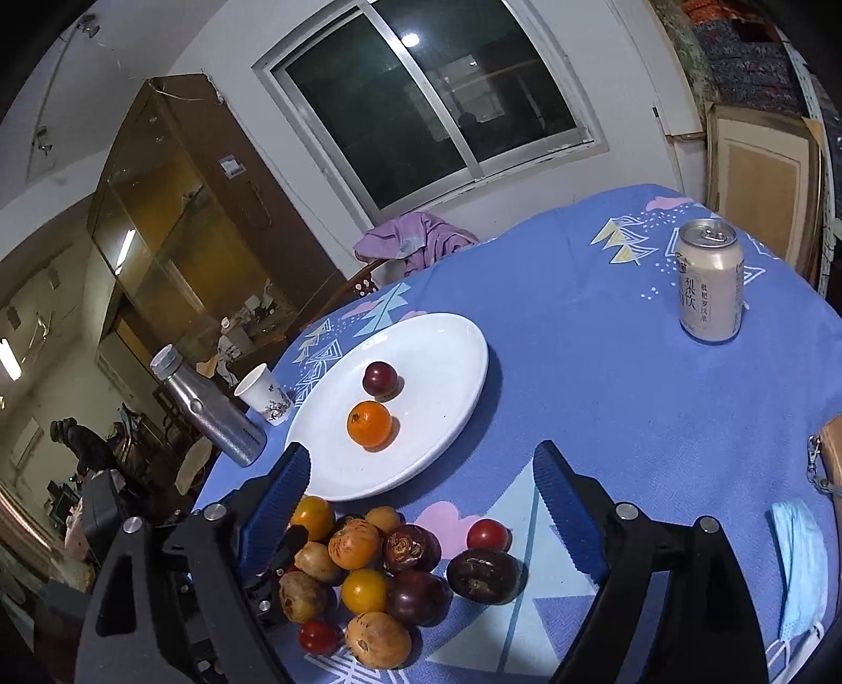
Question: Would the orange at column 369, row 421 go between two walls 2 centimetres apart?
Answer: No.

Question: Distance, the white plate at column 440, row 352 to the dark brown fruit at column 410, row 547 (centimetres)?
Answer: 22.5 centimetres.

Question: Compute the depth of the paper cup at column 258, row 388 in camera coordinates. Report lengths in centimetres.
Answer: 44.7 centimetres.

